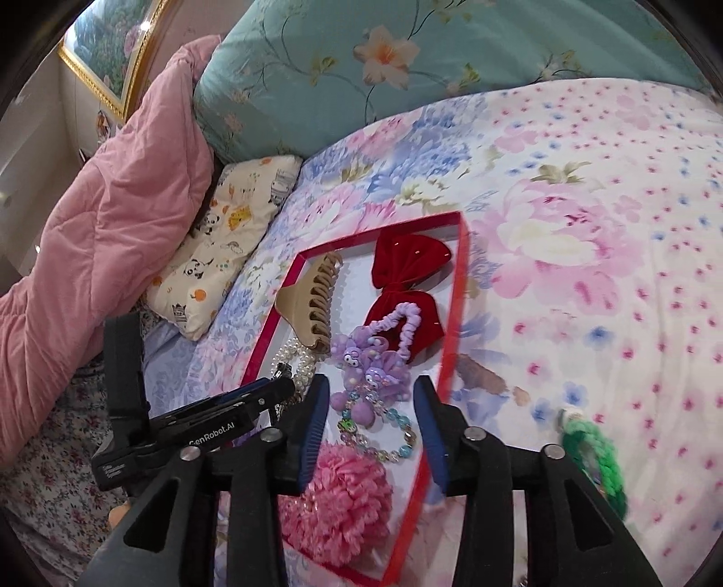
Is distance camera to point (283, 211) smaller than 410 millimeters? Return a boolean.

false

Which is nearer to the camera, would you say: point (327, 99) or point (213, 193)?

point (327, 99)

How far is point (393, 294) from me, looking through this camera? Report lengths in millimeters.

225 millimeters

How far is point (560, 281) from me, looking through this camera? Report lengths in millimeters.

162 millimeters

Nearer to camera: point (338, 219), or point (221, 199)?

point (338, 219)

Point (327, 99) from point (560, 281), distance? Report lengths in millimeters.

455 millimeters

